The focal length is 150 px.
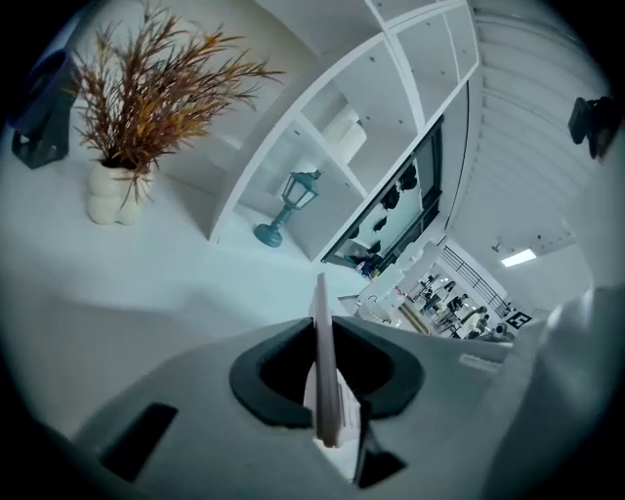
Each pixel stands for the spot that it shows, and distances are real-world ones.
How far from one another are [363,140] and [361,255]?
2274mm

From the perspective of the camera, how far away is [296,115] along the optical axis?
17.4cm

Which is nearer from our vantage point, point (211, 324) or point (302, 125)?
point (211, 324)

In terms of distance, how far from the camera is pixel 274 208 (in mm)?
517

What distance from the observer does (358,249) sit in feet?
7.289

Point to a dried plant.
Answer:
[146, 88]

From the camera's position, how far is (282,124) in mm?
173

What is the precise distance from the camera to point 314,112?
420 millimetres

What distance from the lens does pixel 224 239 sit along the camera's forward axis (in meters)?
0.254

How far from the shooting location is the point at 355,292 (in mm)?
2287

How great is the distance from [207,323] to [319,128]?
652mm

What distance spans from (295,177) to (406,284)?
3.854 metres

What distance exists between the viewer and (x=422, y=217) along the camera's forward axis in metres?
2.509

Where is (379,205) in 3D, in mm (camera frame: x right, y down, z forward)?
(765, -512, 1657)

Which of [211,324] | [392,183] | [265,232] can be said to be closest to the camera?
[211,324]

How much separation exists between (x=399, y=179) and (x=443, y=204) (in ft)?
7.633

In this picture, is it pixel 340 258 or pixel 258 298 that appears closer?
pixel 258 298

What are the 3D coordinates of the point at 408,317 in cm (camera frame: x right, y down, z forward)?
(252.2, 190.5, 339.9)
